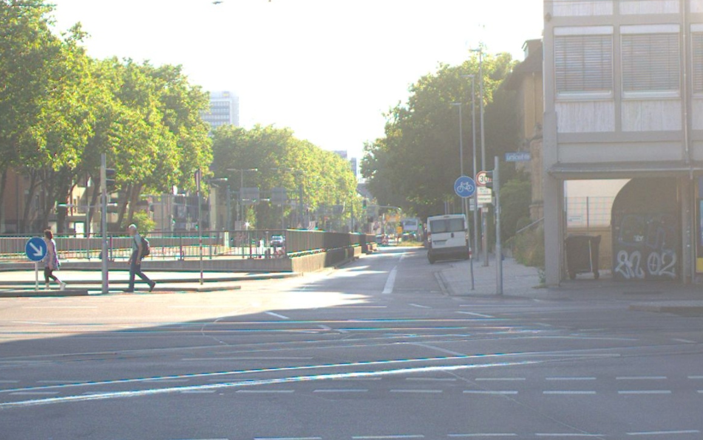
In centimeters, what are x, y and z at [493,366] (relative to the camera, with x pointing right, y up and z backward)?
(153, -157, -2243)

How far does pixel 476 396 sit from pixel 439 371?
9.66ft

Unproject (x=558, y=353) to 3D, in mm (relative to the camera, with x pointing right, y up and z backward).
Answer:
(2471, -1581, -24800)

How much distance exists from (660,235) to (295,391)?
4005cm

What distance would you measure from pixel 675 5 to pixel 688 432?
40.4 m

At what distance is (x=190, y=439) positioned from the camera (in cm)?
1502

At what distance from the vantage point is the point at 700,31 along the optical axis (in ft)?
180

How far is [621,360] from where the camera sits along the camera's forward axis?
77.5ft

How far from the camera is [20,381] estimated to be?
20.9 metres

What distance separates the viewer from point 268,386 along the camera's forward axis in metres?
19.9

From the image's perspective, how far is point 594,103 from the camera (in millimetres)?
55076

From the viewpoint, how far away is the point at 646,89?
5490 cm

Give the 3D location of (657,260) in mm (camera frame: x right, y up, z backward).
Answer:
(8590, -1124, -58151)

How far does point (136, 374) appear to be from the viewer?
2181 centimetres

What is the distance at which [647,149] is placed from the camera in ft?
180

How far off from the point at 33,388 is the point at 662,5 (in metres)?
37.2
